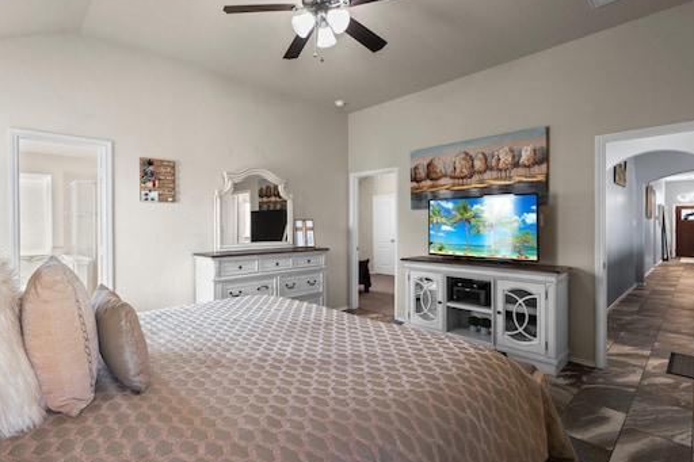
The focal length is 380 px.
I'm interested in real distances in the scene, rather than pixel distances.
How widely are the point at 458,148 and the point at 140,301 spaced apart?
142 inches

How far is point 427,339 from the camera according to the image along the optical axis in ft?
5.67

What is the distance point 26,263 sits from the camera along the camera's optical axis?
404 centimetres

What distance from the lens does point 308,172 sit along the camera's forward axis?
4884mm

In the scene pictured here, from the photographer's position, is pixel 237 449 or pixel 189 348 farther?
pixel 189 348

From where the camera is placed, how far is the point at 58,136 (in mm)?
2878

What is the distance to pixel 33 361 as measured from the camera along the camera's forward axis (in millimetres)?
981

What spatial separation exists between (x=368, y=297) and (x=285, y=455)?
17.8 ft

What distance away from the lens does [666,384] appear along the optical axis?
309 cm

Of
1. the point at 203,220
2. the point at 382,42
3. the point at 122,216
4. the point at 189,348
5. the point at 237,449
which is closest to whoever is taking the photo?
the point at 237,449

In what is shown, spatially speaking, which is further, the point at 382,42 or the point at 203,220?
the point at 203,220

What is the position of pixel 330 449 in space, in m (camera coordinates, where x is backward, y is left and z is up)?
(-0.92, 0.05, -0.53)

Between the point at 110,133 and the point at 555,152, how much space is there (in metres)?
4.04

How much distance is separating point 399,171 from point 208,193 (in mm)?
2342

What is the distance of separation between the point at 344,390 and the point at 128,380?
0.68 metres

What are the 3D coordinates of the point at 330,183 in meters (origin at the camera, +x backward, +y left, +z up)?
(-5.15, 0.25, 0.65)

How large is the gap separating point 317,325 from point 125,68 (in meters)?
3.01

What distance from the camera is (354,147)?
534 centimetres

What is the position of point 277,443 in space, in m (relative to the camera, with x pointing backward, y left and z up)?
(-0.91, 0.17, -0.52)

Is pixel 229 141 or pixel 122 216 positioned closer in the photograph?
pixel 122 216

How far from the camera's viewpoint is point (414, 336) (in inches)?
69.4

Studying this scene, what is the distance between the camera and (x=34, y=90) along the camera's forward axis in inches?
109

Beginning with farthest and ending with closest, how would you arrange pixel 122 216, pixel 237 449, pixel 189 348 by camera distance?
pixel 122 216 → pixel 189 348 → pixel 237 449
